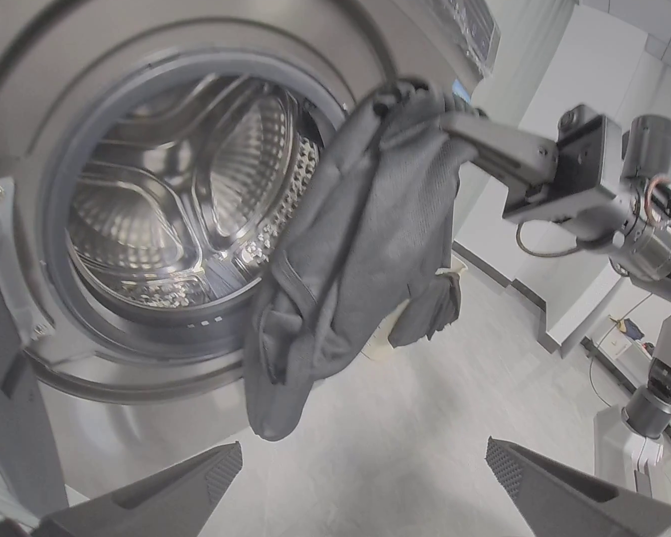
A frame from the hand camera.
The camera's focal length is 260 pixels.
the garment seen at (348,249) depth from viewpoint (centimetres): 15.4
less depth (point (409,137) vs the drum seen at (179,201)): point (409,137)
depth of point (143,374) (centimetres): 24.8
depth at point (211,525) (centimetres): 30.8
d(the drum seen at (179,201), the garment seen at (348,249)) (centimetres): 44.6
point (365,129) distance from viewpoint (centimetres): 14.5
